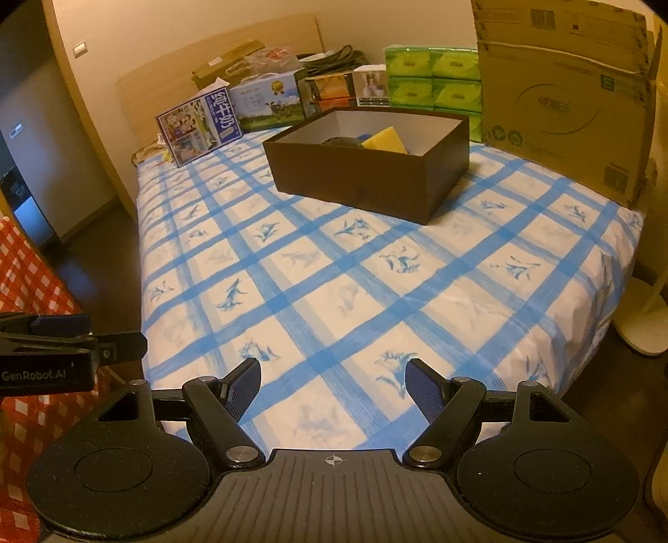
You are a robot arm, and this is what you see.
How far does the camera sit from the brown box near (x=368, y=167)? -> I'd say 45.5 centimeters.
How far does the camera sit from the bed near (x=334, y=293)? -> I'd say 40.4 centimeters.
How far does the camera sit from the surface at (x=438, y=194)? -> I'd say 47.1 centimeters.
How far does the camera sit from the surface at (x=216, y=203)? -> I'd say 67.1 centimeters.
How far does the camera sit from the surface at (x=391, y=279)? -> I'd say 40.2 centimeters.
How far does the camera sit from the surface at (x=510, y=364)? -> I'd say 28.0 centimeters.
